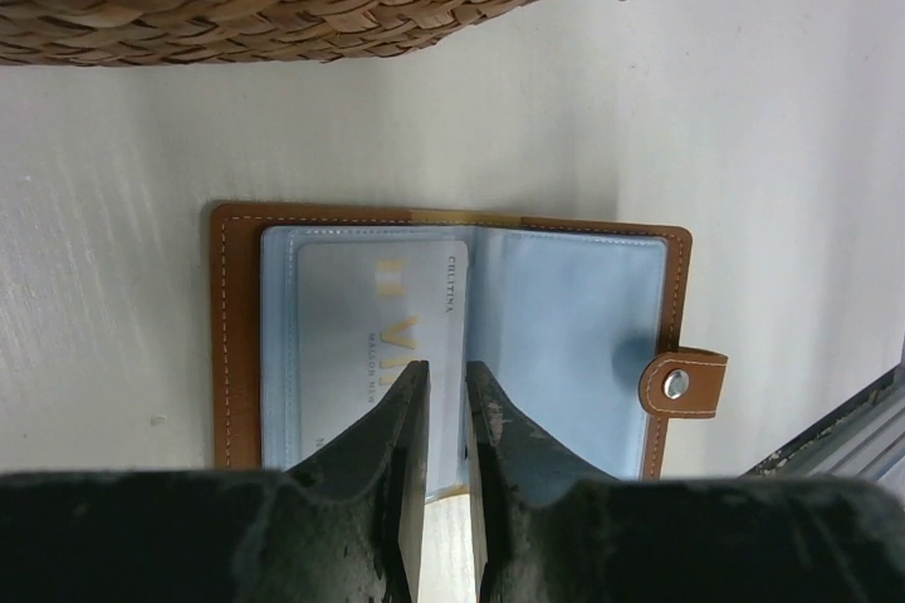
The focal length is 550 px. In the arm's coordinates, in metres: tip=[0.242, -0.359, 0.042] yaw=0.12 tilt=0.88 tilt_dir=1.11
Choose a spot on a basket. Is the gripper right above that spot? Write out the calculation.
Basket: at (3, 32)
Where the gripper would land: (403, 351)
Offset right in the picture ≈ -0.086 m
Offset up in the picture ≈ 0.072 m
Picture right, in the arm's axes = (cos(yaw), sin(yaw)) = (cos(0.12), sin(0.12)) = (0.993, 0.120)
Picture up, in the arm's axes = (-sin(yaw), cos(yaw)) = (-0.120, 0.993)
Move = offset right * picture right + offset up * picture up = -0.086 * (0.993, 0.120) + 0.072 * (-0.120, 0.993) = (-0.094, 0.061) m
New position = tip + move = (0.242, -0.359) + (-0.094, 0.061) = (0.148, -0.298) m
Length of the move = sqrt((-0.094)^2 + 0.061^2) = 0.112 m
Lined up (within 0.02 m)? 0.112 >= 0.02, so no
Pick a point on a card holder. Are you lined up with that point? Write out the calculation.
Card holder: at (243, 220)
Where the gripper would land: (403, 351)
Offset right in the picture ≈ -0.043 m
Offset up in the picture ≈ 0.040 m
Picture right, in the arm's axes = (cos(yaw), sin(yaw)) = (cos(0.12), sin(0.12)) = (0.993, 0.120)
Picture up, in the arm's axes = (-sin(yaw), cos(yaw)) = (-0.120, 0.993)
Move = offset right * picture right + offset up * picture up = -0.043 * (0.993, 0.120) + 0.040 * (-0.120, 0.993) = (-0.047, 0.035) m
New position = tip + move = (0.242, -0.359) + (-0.047, 0.035) = (0.195, -0.324) m
Length of the move = sqrt((-0.047)^2 + 0.035^2) = 0.059 m
Lined up (within 0.02 m)? 0.059 >= 0.02, so no
